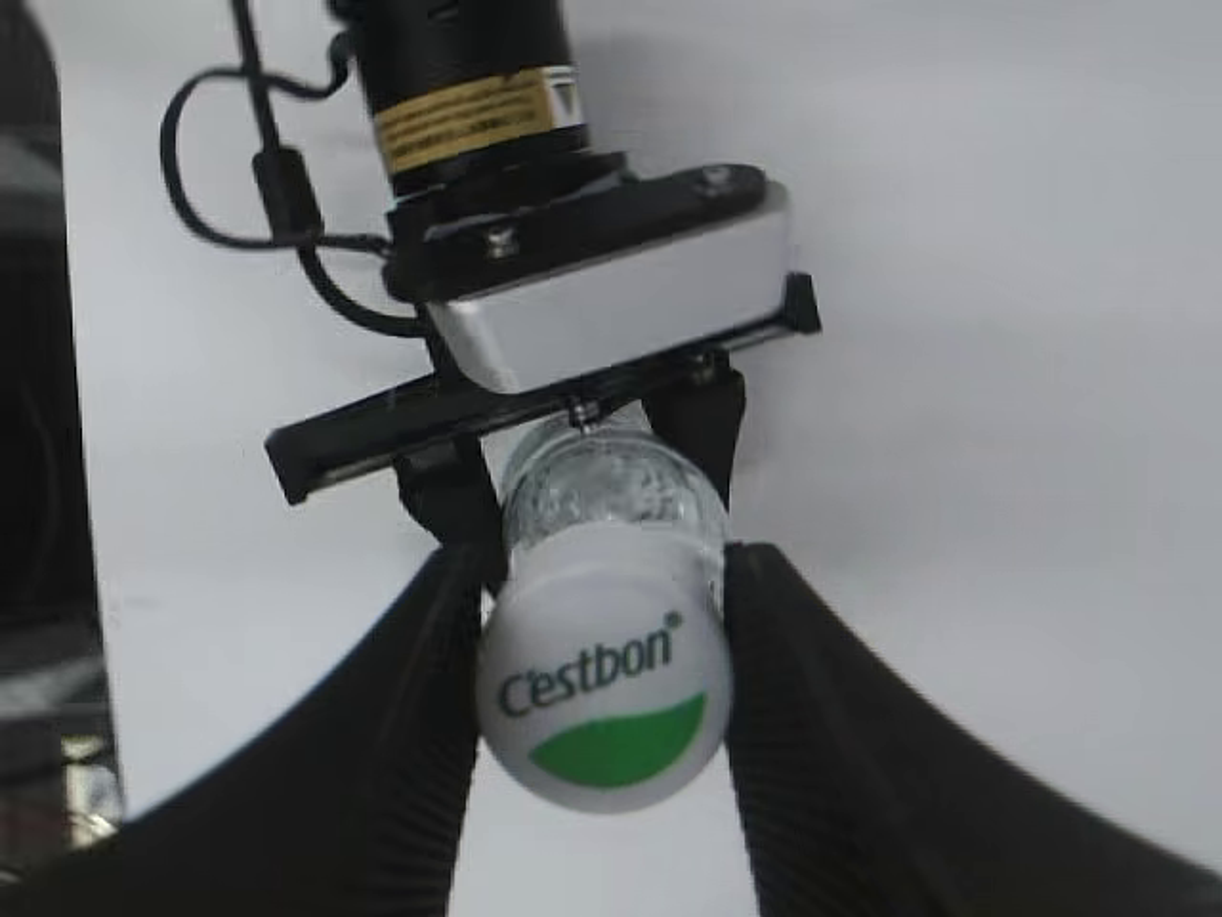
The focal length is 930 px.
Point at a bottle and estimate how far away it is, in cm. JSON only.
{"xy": [611, 488], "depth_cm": 22.8}
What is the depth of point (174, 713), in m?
0.326
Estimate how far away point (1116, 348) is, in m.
0.353
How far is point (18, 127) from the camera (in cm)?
32.8
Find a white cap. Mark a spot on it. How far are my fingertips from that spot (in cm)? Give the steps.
Where the fingertips would meet: pixel (606, 620), depth ~ 12.1 cm
White cap: pixel (606, 698), depth ~ 10.2 cm
Forward = object depth - fingertip depth = 10.2 - 12.1 = -1.9 cm
Right of the fingertips ~ 0.0 cm
Down from the fingertips ~ 0.5 cm
Distance = sqrt(forward**2 + right**2 + down**2) = sqrt((-1.9)**2 + 0.0**2 + 0.5**2) = 2.0 cm
